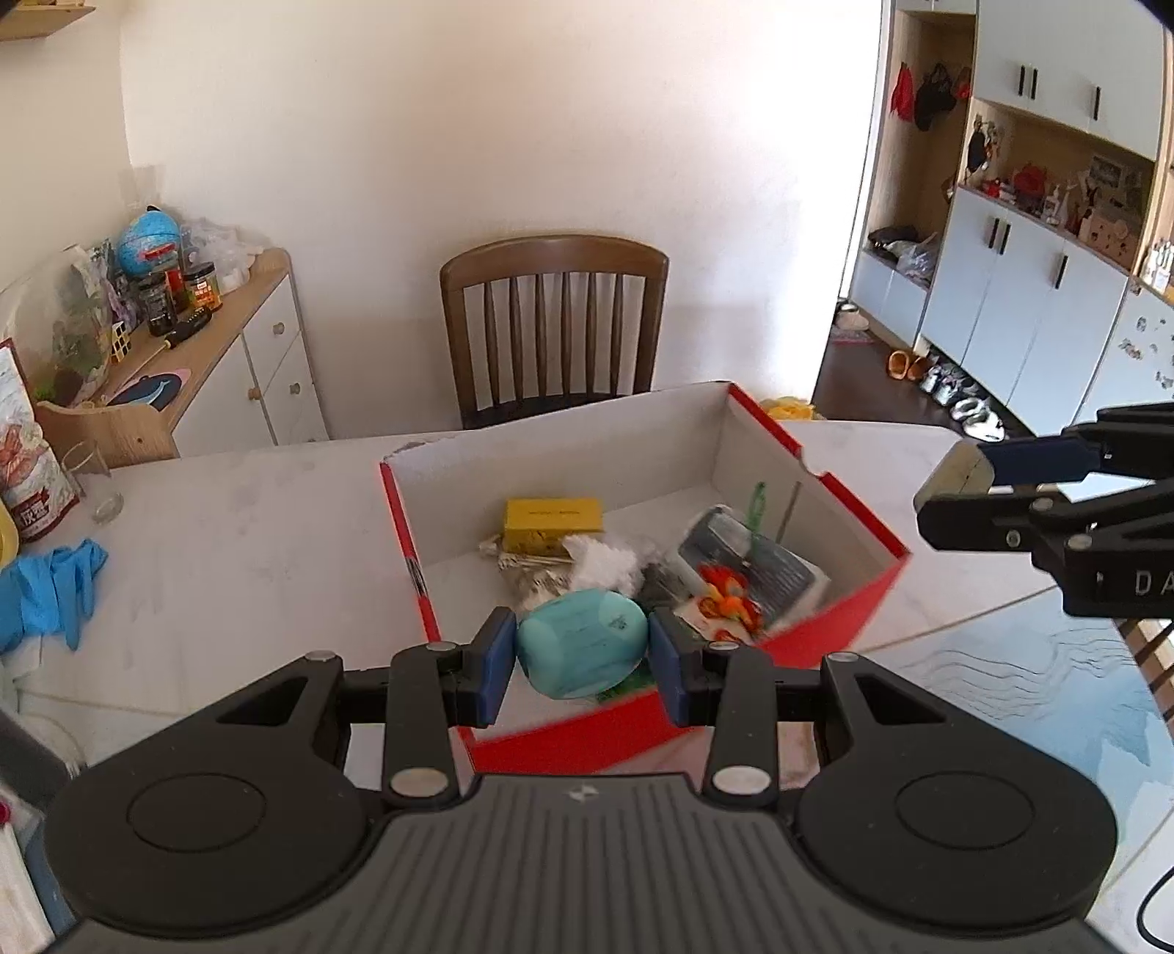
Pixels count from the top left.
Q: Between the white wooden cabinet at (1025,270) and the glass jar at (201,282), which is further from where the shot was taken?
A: The white wooden cabinet
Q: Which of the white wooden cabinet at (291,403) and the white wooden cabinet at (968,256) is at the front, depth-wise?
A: The white wooden cabinet at (291,403)
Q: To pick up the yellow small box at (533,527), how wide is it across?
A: Roughly 4.0 cm
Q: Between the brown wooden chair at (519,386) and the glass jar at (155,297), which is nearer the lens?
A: The glass jar
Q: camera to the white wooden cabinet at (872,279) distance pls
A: Roughly 254.7 cm
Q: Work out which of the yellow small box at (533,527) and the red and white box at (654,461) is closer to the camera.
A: The yellow small box
